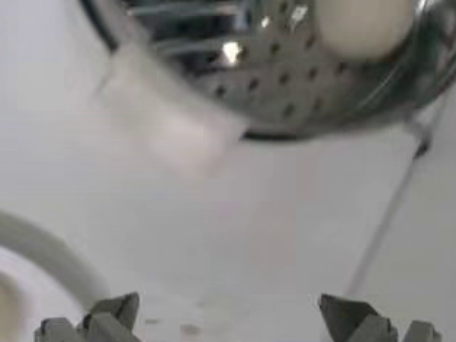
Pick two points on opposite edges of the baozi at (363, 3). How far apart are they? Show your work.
True span ~ 6.5 cm
Edges: (314, 3), (411, 3)
Span in pixels = 411 - 314 = 97 px
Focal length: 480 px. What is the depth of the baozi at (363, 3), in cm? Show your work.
Distance = focal length * true span / span in pixels = 480 * 6.5 / 97 = 32.2 cm
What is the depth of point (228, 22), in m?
0.331
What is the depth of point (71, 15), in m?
0.433
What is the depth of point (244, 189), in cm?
49.7
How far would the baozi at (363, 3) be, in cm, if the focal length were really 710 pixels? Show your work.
Distance = focal length * true span / span in pixels = 710 * 6.5 / 97 = 47.6 cm
